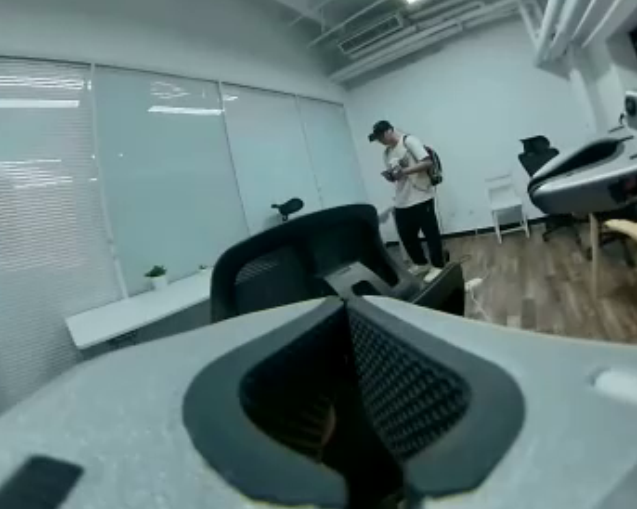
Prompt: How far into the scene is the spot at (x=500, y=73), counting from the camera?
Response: 2.43 m

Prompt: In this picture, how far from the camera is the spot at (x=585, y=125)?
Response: 2.06 m

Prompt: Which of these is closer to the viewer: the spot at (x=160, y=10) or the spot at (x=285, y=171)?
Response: The spot at (x=160, y=10)

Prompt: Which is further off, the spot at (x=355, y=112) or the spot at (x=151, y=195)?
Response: The spot at (x=355, y=112)

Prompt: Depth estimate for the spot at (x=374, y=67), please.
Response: 3.18 m

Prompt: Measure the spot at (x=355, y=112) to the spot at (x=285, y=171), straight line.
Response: 1.74 m

